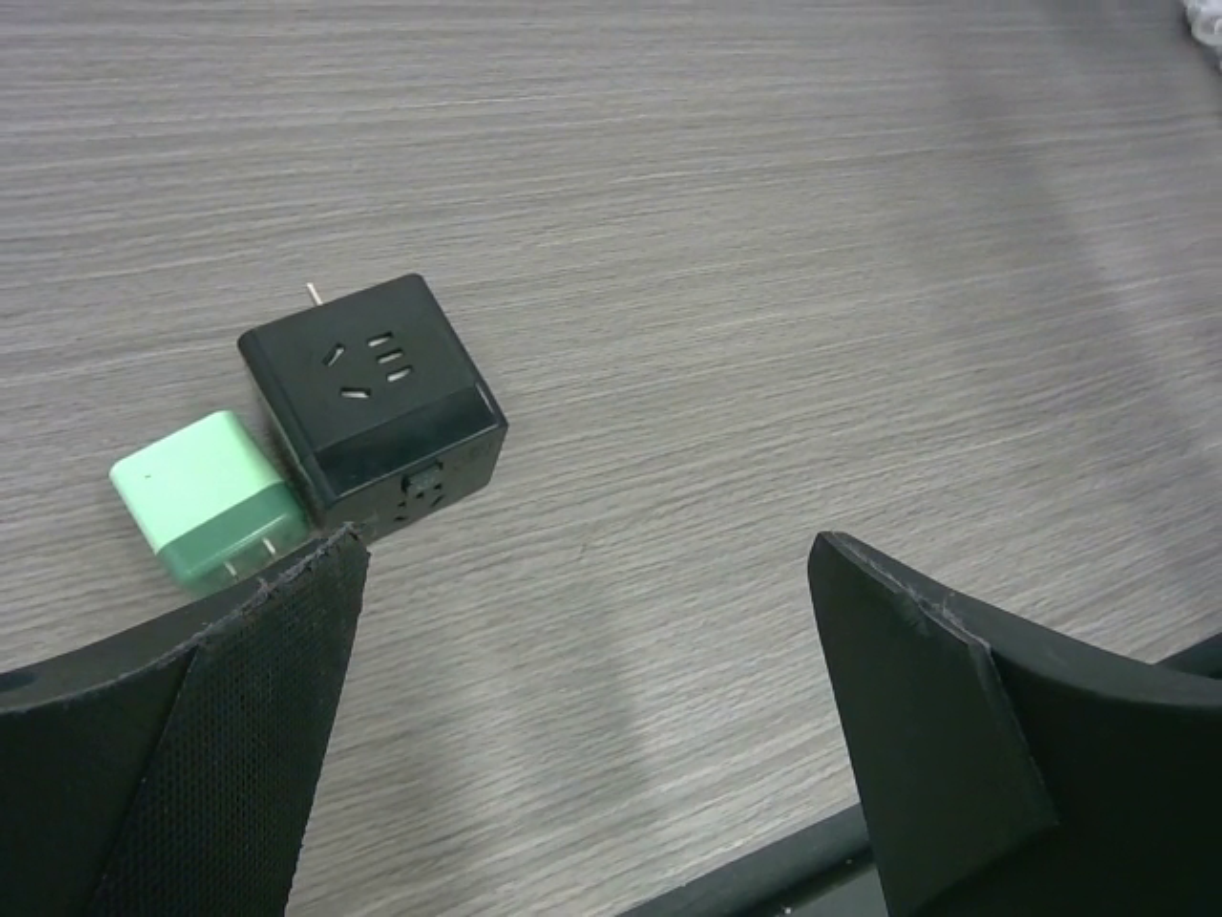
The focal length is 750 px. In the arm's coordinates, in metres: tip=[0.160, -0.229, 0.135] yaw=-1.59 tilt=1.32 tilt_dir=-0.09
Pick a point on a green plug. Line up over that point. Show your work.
Green plug: at (201, 501)
Where the gripper would land: (504, 660)
Offset right in the image: about -0.098 m
Offset up in the image: about 0.038 m
Image right, in the arm's axes = (cos(yaw), sin(yaw)) = (cos(-1.59), sin(-1.59)) = (-0.019, -1.000)
Image up, in the arm's axes = (-sin(yaw), cos(yaw)) = (1.000, -0.019)
Move = offset right * image right + offset up * image up = -0.098 * (-0.019, -1.000) + 0.038 * (1.000, -0.019) = (0.040, 0.097) m
Target = tip + move = (0.160, -0.229) + (0.040, 0.097) = (0.200, -0.132) m
Length of the move = sqrt(0.040^2 + 0.097^2) = 0.105 m
Lined up before the move (within 0.02 m)? 0.105 >= 0.02, so no
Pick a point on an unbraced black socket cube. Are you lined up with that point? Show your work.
Unbraced black socket cube: at (373, 402)
Where the gripper would land: (504, 660)
Offset right in the image: about -0.050 m
Offset up in the image: about 0.061 m
Image right, in the arm's axes = (cos(yaw), sin(yaw)) = (cos(-1.59), sin(-1.59)) = (-0.019, -1.000)
Image up, in the arm's axes = (-sin(yaw), cos(yaw)) = (1.000, -0.019)
Move = offset right * image right + offset up * image up = -0.050 * (-0.019, -1.000) + 0.061 * (1.000, -0.019) = (0.062, 0.049) m
Target = tip + move = (0.160, -0.229) + (0.062, 0.049) = (0.222, -0.180) m
Length of the move = sqrt(0.062^2 + 0.049^2) = 0.079 m
Lined up (within 0.02 m)? 0.079 >= 0.02, so no
